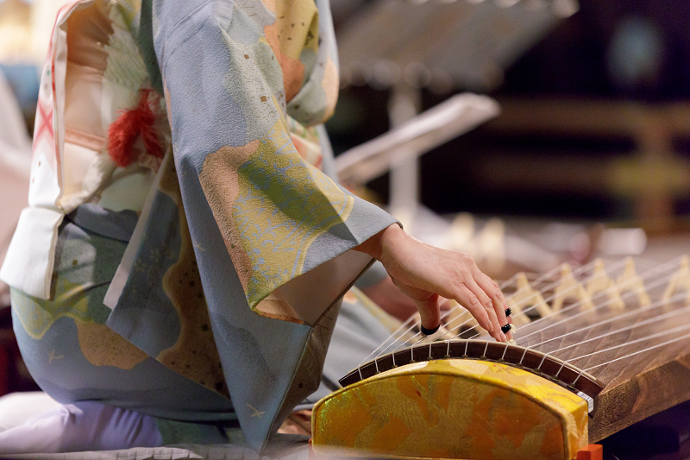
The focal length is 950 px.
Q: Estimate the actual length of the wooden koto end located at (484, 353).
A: about 23.6 cm
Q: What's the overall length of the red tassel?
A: about 8.8 cm
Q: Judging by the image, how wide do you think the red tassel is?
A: about 5.9 cm
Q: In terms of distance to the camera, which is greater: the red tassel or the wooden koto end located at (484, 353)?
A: the red tassel
